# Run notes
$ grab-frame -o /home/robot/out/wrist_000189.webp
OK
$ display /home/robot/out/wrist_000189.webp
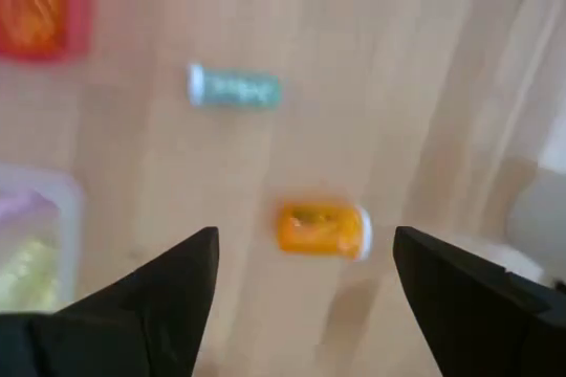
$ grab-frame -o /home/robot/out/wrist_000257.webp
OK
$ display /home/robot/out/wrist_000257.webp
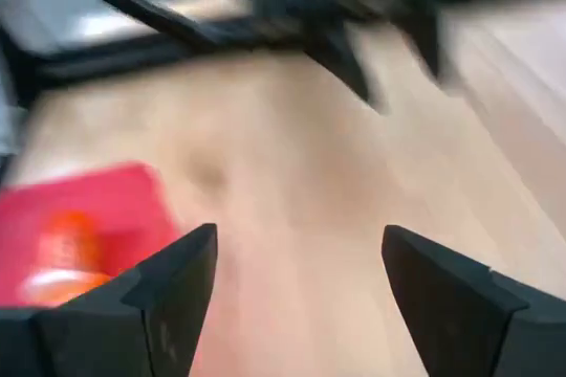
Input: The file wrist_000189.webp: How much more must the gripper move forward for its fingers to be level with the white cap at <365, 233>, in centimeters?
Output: 15.6 centimetres
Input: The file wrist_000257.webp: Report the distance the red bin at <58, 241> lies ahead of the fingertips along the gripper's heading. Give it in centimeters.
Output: 12.6 centimetres
